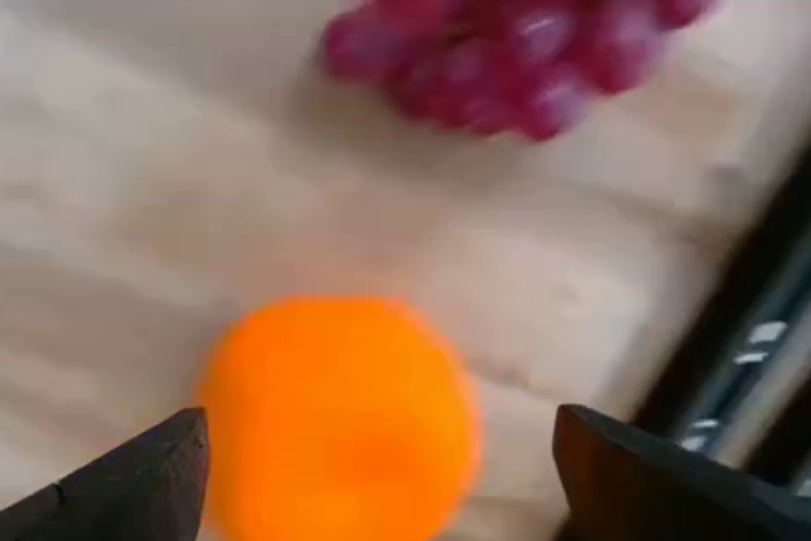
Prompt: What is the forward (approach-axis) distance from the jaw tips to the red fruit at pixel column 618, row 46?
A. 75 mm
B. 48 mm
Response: B

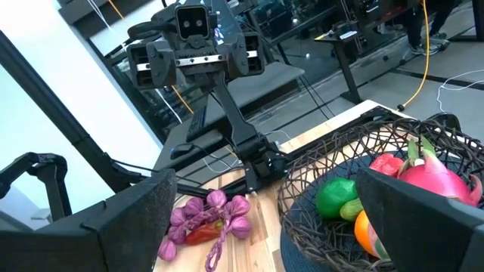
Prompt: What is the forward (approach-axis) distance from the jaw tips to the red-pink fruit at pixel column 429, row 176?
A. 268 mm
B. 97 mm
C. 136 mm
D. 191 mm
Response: D

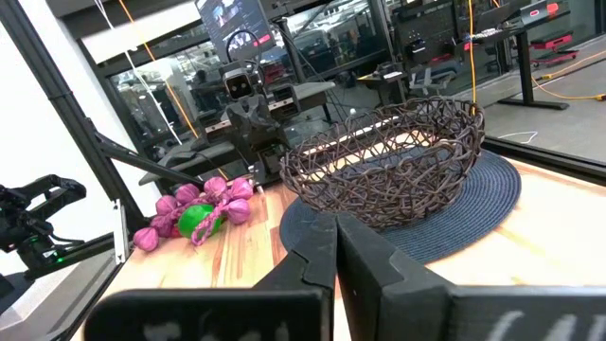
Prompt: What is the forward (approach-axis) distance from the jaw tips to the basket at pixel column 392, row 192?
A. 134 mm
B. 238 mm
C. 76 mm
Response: B

